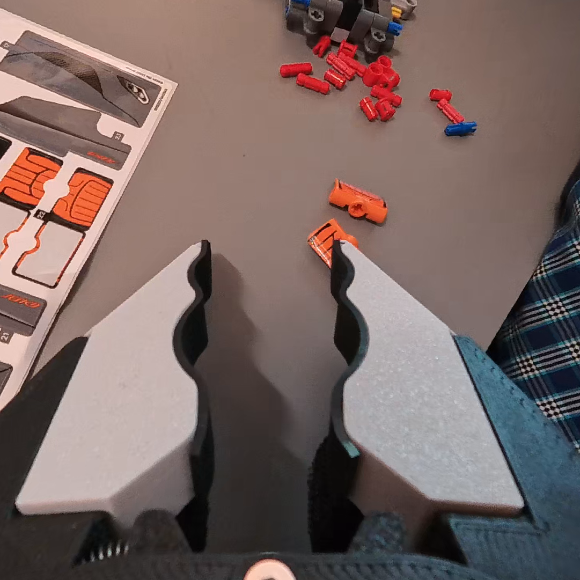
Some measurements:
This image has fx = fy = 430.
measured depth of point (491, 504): 6.3 centimetres
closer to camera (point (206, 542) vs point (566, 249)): point (206, 542)
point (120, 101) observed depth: 17.1 centimetres
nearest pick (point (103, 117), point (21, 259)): point (21, 259)
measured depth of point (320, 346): 16.3 centimetres
